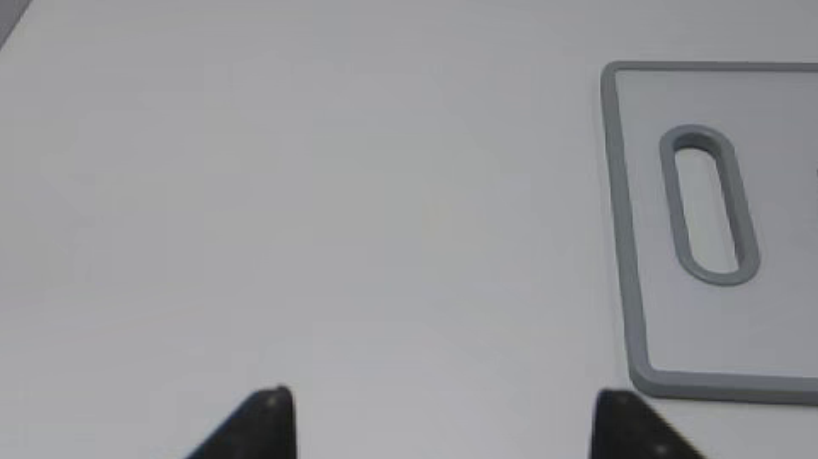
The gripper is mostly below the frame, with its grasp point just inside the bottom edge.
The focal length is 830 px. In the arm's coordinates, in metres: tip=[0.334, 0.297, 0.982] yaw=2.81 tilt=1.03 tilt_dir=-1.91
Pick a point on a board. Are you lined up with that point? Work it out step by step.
Board: pixel (623, 238)
Where the gripper would land if it went straight down: below the image
Error right in the image ≈ 0.100 m
Error up in the image ≈ 0.214 m
Image right, in the arm's axes = (cos(yaw), sin(yaw)) = (cos(2.81), sin(2.81)) = (-0.946, 0.326)
Image up, in the arm's axes = (-sin(yaw), cos(yaw)) = (-0.326, -0.946)
Move = error right × image right + error up × image up = 0.100 × (-0.946, 0.326) + 0.214 × (-0.326, -0.946) = (-0.164, -0.170) m
Target = tip + move = (0.334, 0.297) + (-0.164, -0.170) = (0.170, 0.127) m
Length of the move = √((-0.164)² + (-0.170)²) = 0.236 m
Lined up (within 0.02 m)? 0.236 ≥ 0.02, so no
